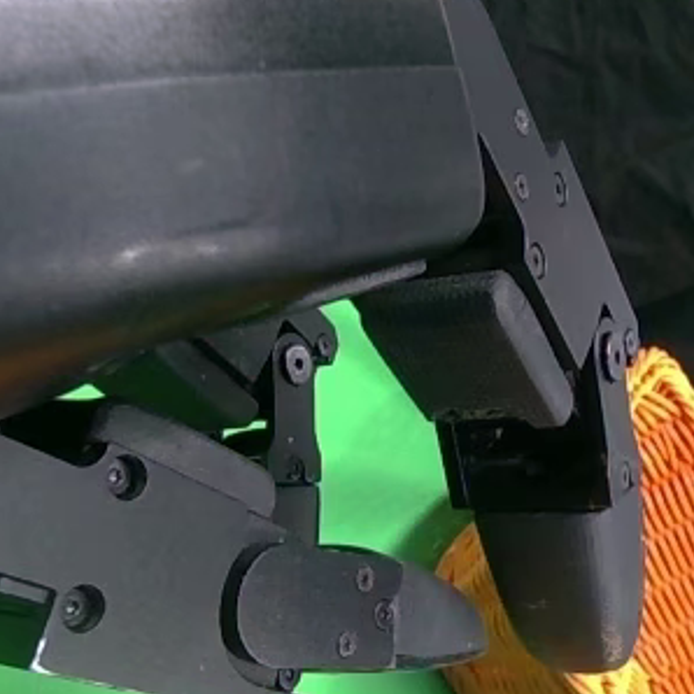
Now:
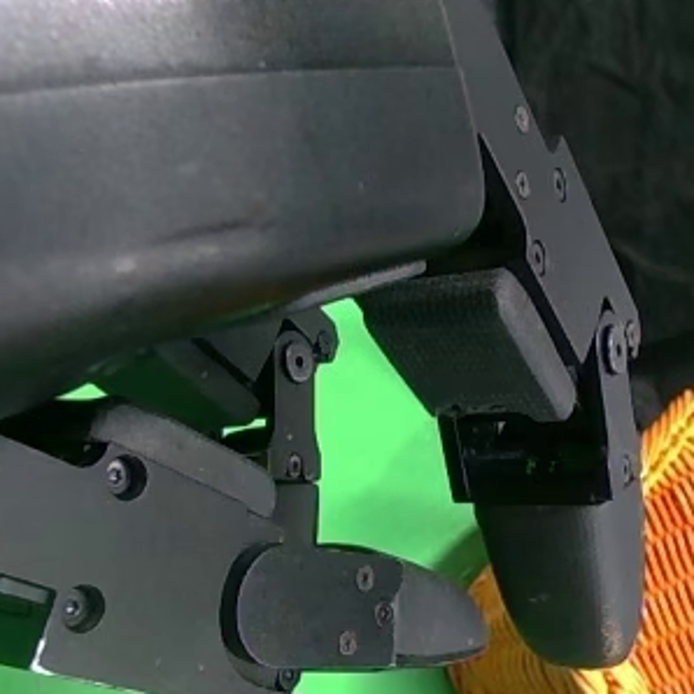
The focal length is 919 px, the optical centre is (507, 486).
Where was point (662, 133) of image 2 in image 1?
[608, 108]
